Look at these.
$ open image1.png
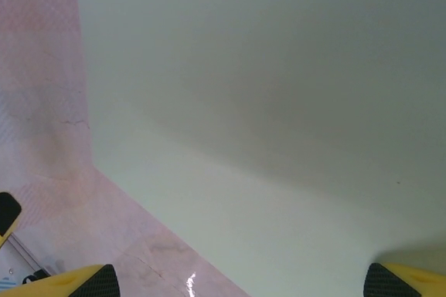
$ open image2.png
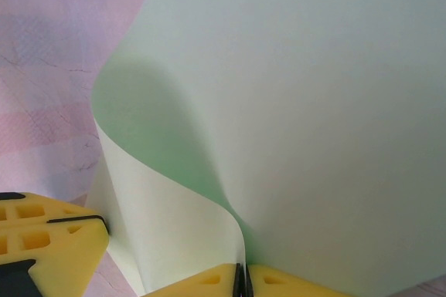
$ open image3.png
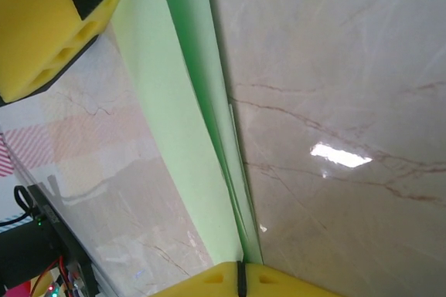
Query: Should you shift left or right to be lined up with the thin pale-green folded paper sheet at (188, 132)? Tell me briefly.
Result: Left, no doubt.
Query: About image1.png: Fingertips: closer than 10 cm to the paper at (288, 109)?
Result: Yes
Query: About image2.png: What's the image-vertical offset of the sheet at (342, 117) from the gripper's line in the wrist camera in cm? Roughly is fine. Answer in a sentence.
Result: Jog 5 cm up.
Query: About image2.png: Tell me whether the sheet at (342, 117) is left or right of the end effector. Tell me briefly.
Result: Should be right.
